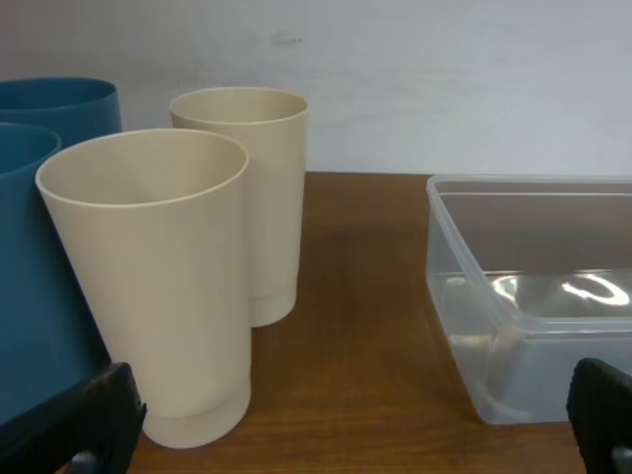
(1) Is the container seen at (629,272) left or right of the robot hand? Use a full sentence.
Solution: To line up with the container seen at (629,272), the gripper must shift right.
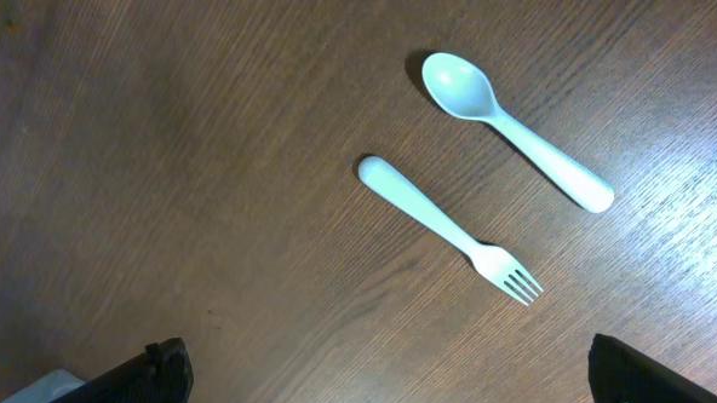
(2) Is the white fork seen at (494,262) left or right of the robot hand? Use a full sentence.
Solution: To line up with the white fork seen at (494,262), the gripper must shift right.
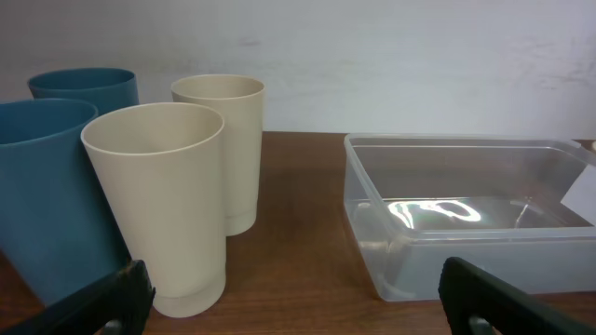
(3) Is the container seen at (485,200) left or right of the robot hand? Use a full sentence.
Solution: To line up with the container seen at (485,200), the gripper must shift right.
